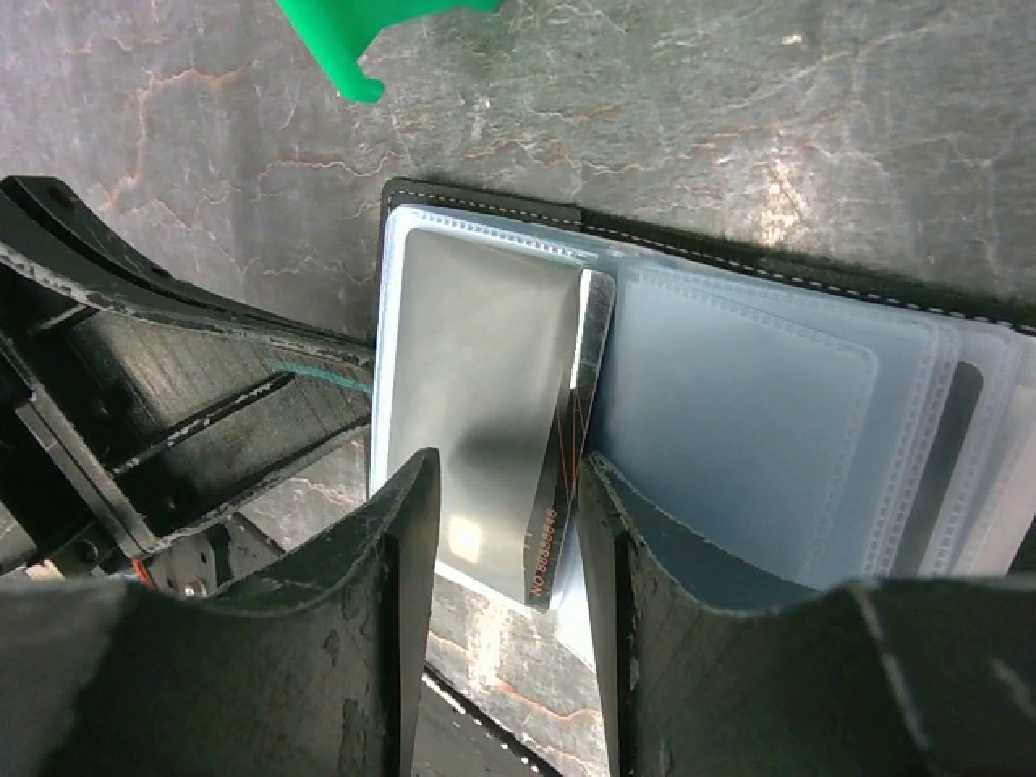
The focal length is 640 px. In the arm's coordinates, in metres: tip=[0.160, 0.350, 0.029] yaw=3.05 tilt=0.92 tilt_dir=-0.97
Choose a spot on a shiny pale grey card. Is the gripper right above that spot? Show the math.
Shiny pale grey card: pixel (486, 371)
Going straight down, the gripper lands at: (507, 465)
Gap right in the image ~ -0.005 m
Gap up in the image ~ 0.023 m
Image right, in the arm's axes = (cos(yaw), sin(yaw)) = (cos(3.05), sin(3.05)) = (-0.996, 0.091)
Image up, in the arm's axes = (-sin(yaw), cos(yaw)) = (-0.091, -0.996)
Move = gap right * image right + gap up * image up = -0.005 * (-0.996, 0.091) + 0.023 * (-0.091, -0.996) = (0.003, -0.023) m
Goal = tip + move = (0.160, 0.350) + (0.003, -0.023) = (0.163, 0.327) m
Length of the move = sqrt(0.003**2 + (-0.023)**2) = 0.023 m
Lined up (within 0.02 m)? 0.023 >= 0.02, so no
